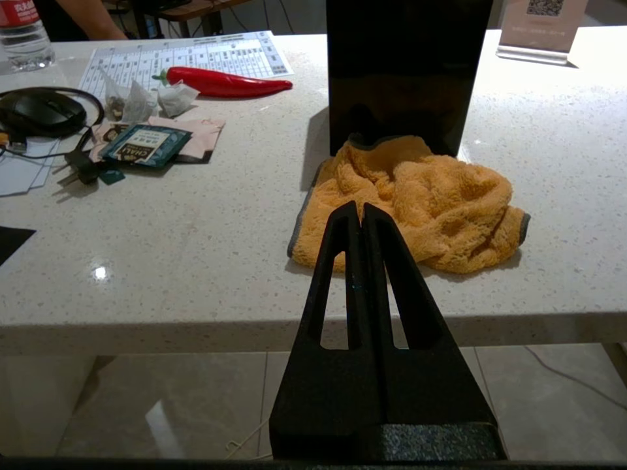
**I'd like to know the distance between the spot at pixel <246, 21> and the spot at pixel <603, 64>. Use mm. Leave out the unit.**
1382

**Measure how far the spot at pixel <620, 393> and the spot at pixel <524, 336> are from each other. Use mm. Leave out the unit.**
1047

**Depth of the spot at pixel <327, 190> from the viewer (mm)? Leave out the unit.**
387

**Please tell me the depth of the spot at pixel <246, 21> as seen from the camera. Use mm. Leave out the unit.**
1659

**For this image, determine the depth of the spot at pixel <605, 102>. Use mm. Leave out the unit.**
518

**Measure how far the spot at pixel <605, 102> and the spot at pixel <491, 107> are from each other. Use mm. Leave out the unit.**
143

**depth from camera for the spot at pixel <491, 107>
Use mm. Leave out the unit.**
523

